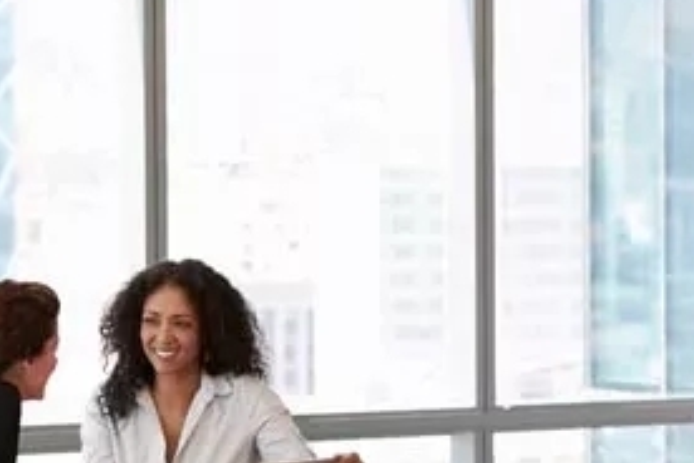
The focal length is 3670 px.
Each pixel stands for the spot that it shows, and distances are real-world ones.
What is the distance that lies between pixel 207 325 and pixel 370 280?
13.1ft

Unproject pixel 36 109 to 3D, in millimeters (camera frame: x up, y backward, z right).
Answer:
(419, -12673, -1069)

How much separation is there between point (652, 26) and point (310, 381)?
2.10 m

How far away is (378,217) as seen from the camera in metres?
13.5

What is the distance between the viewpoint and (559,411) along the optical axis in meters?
13.8

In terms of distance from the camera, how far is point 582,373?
13964 mm

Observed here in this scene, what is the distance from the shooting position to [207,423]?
9.33 metres

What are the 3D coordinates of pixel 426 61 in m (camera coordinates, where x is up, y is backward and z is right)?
(0.63, -13.59, 0.29)

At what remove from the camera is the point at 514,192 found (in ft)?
45.3

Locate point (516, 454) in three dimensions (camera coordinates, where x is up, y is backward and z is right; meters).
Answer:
(-0.84, -13.83, 0.64)

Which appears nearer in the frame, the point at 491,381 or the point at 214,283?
the point at 214,283

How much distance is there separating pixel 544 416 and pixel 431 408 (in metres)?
0.51

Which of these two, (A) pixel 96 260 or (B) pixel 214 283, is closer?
(B) pixel 214 283

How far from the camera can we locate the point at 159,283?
31.1 ft

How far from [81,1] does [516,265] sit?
210 cm

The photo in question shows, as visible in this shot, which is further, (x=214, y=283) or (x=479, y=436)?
(x=479, y=436)

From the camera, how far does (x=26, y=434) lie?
12346 mm

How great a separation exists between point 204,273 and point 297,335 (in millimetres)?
3783

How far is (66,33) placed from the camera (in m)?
12.8

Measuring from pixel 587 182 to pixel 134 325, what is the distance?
15.5 feet

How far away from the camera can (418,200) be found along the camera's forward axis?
13589mm
